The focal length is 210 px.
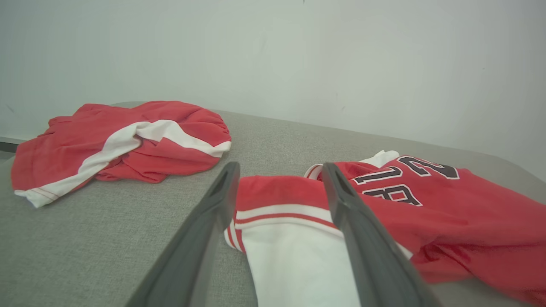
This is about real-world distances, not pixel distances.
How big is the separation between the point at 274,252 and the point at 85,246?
0.539 ft

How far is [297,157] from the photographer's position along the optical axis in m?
0.317

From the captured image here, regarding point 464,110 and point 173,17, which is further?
point 464,110

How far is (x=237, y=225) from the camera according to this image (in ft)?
0.610

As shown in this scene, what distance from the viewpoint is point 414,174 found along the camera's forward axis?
240 millimetres

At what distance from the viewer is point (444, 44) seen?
53.7 cm

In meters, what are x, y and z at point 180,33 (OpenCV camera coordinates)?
(-0.238, -0.333, 0.517)

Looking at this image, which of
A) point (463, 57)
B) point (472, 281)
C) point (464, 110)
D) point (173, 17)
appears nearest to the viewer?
point (472, 281)

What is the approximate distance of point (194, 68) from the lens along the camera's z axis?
56.2 centimetres

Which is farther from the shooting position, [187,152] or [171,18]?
[171,18]

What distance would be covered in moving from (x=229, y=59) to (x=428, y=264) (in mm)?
587

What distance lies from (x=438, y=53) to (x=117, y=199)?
0.788m

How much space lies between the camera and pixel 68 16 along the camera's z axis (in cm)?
48.7

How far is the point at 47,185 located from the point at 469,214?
446mm

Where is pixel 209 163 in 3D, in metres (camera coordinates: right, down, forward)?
(-0.079, 0.002, 0.258)

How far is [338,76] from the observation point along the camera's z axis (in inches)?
22.76

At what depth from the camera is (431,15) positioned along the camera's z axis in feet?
1.647

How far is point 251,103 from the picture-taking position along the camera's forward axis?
0.615 metres

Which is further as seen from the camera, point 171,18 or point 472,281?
point 171,18

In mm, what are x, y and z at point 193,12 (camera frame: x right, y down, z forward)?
(-195, -371, 495)

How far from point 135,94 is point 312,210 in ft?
2.125

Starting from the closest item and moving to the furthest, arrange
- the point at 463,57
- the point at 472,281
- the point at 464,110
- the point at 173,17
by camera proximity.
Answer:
the point at 472,281, the point at 173,17, the point at 463,57, the point at 464,110

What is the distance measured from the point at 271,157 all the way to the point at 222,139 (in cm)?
7.5
